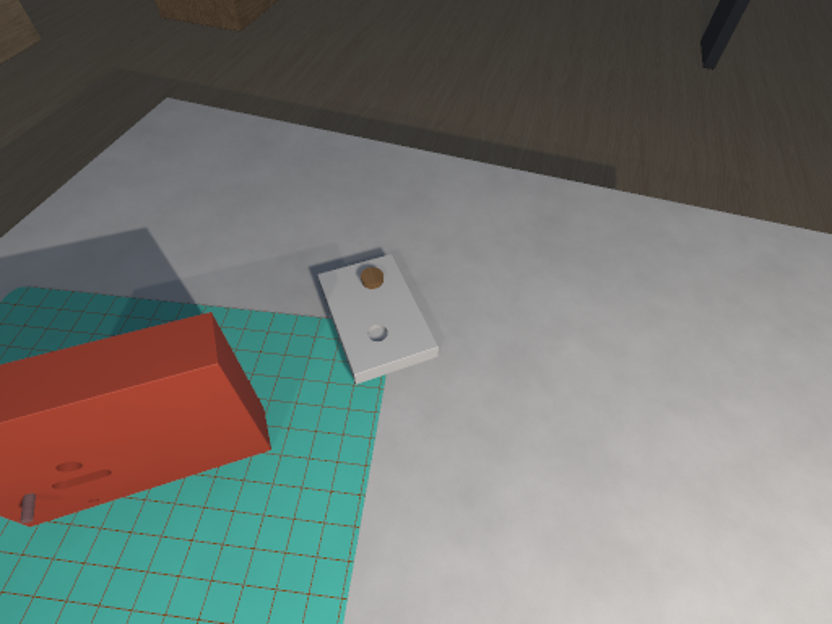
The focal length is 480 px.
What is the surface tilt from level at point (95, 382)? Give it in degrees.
around 0°
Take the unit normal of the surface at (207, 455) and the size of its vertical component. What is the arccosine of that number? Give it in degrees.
around 90°
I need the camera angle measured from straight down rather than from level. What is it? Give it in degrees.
around 36°
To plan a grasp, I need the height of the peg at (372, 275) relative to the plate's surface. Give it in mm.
around 8 mm
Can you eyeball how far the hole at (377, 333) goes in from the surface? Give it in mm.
around 6 mm
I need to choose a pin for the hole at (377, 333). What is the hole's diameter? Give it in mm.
around 19 mm
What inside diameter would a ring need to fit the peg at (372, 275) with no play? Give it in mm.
around 22 mm
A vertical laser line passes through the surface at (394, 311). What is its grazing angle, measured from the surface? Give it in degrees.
around 90°
